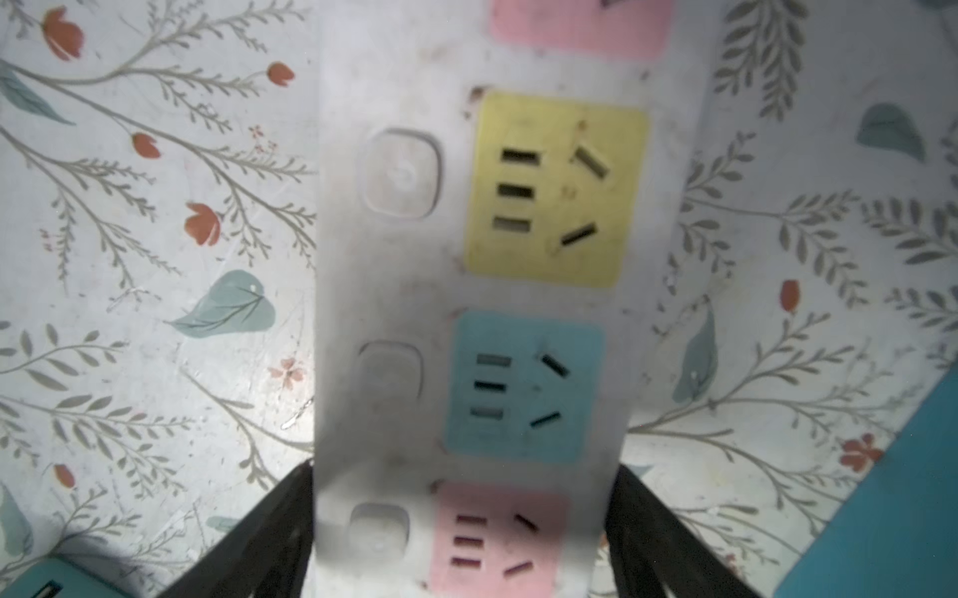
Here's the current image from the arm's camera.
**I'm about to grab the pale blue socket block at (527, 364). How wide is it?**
Roughly 0.034 meters.

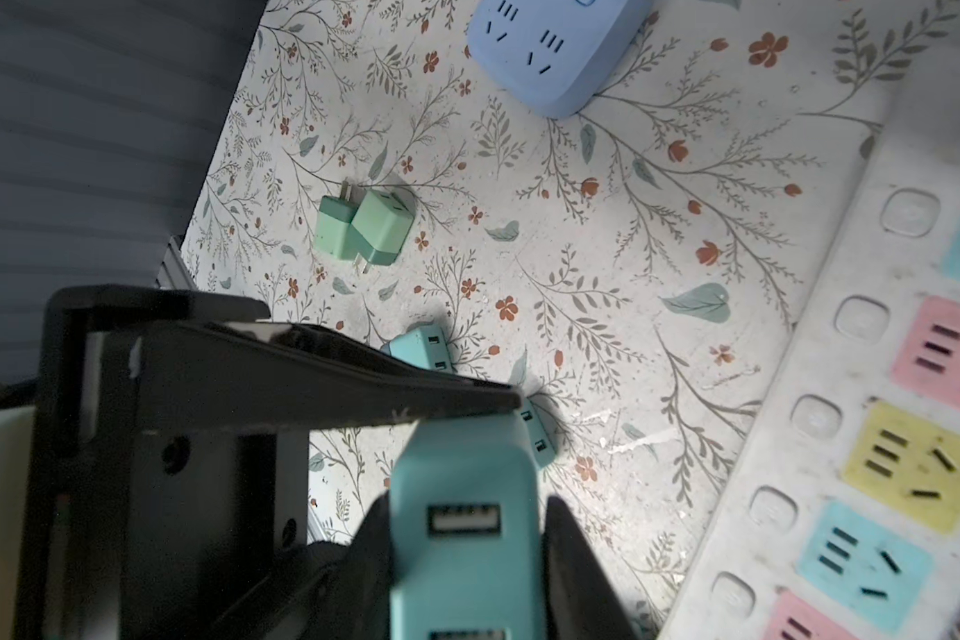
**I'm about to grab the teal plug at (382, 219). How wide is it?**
Roughly 0.044 meters.

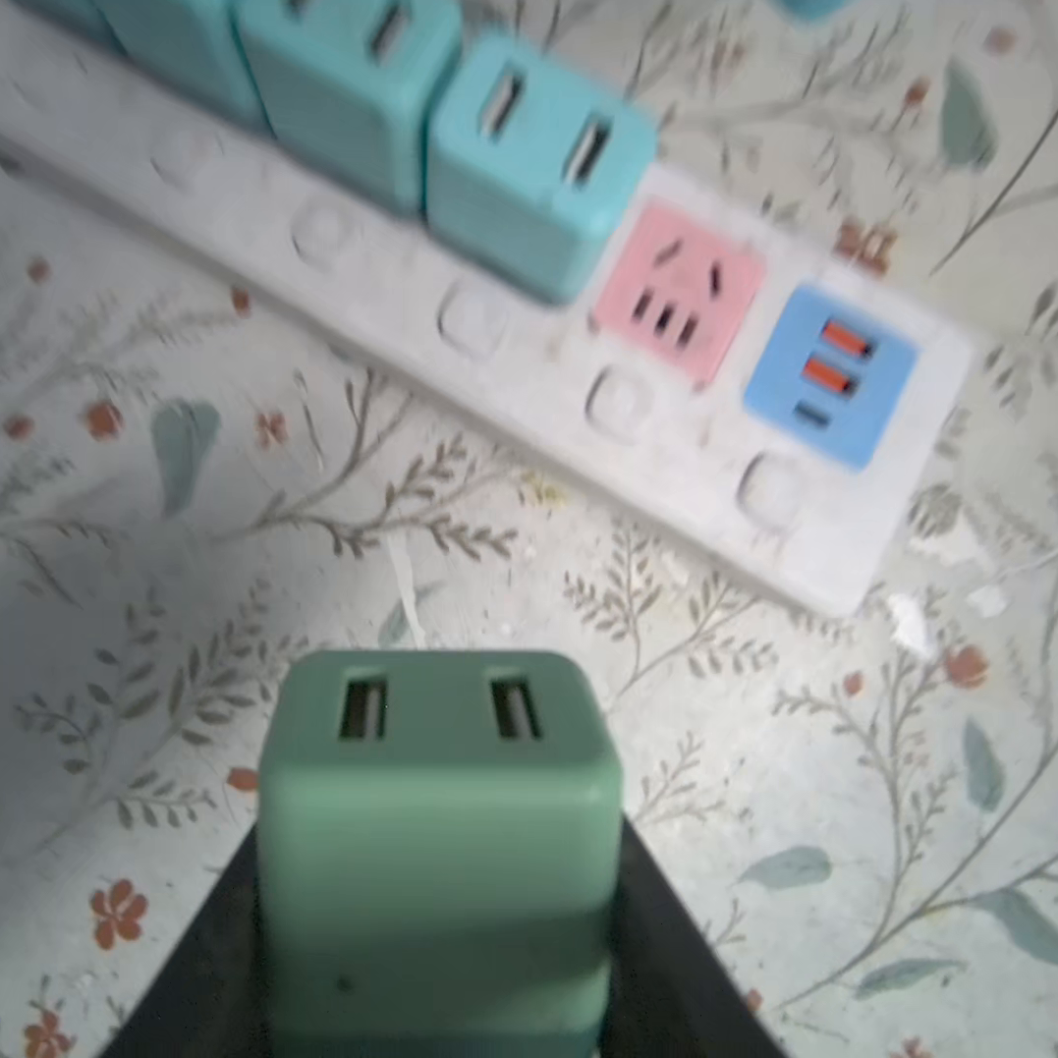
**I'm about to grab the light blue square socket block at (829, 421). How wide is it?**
Roughly 0.034 meters.

